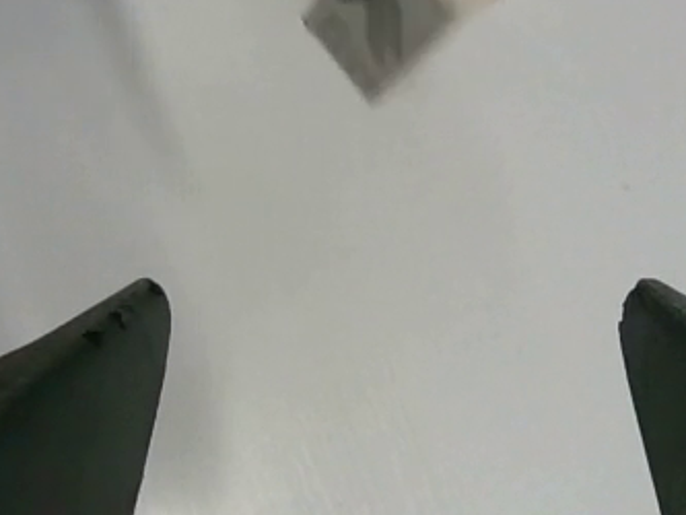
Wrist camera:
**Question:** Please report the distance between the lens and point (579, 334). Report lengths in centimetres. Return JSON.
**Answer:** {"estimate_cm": 45.4}

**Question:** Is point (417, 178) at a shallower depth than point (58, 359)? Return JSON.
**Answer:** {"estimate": false}

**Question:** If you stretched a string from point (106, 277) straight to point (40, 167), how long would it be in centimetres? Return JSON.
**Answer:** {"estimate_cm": 5.8}

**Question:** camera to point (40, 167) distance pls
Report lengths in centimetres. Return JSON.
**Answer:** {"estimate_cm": 37.5}

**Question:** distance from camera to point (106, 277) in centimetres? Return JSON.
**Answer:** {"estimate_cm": 37.6}

